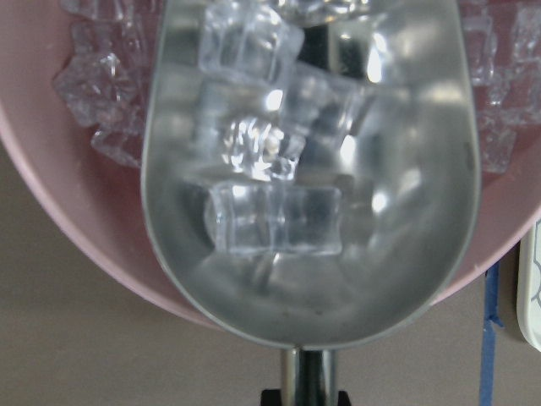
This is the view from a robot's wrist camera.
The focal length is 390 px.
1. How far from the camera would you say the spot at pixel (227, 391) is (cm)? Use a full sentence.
Looking through the camera, the spot at pixel (227, 391) is about 21.7 cm away.
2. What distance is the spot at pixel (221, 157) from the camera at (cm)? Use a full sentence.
The estimated depth of the spot at pixel (221, 157) from the camera is 13.0 cm.
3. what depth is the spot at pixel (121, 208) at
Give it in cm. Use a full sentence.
The camera is separated from the spot at pixel (121, 208) by 14.2 cm.
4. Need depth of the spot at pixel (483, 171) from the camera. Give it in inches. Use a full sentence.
Along the camera's viewing axis, the spot at pixel (483, 171) is 6.3 in out.
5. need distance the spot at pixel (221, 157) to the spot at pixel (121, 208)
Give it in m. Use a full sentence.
The distance of the spot at pixel (221, 157) from the spot at pixel (121, 208) is about 0.043 m.
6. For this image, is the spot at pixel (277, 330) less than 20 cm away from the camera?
Yes.
